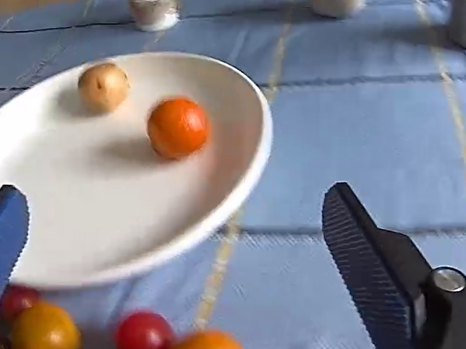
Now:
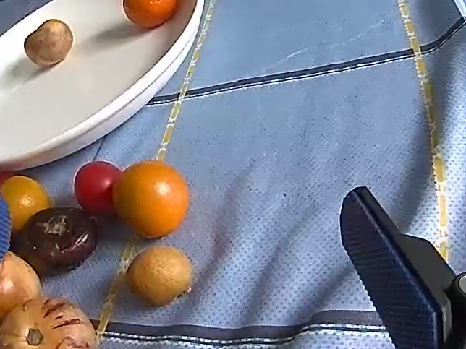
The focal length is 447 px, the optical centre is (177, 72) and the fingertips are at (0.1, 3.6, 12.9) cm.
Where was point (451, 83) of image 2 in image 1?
out of view
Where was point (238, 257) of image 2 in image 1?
out of view
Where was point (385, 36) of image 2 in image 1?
[451, 202]
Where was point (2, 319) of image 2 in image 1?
out of view
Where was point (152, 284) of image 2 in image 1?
out of view
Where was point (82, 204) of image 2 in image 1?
out of view
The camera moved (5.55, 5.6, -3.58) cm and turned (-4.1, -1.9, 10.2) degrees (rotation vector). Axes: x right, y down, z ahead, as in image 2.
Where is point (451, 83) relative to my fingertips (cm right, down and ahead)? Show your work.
Same point in image 1: out of view, so can't triangulate
Depth by eye ≈ 20.2 cm
Right of the camera ≈ 14.3 cm
Down from the camera ≈ 0.6 cm
Offset = (right, down, depth) - fingertips = (14.3, 0.6, 20.2) - (0.1, 3.6, 12.9) = (14.2, -3.0, 7.3) cm
Between the fingers? no
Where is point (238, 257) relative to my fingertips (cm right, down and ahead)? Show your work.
Same point in image 1: out of view, so can't triangulate
Depth by eye ≈ 18.9 cm
Right of the camera ≈ 2.8 cm
Down from the camera ≈ 8.4 cm
Offset = (right, down, depth) - fingertips = (2.8, 8.4, 18.9) - (0.1, 3.6, 12.9) = (2.7, 4.8, 6.0) cm
Between the fingers? no
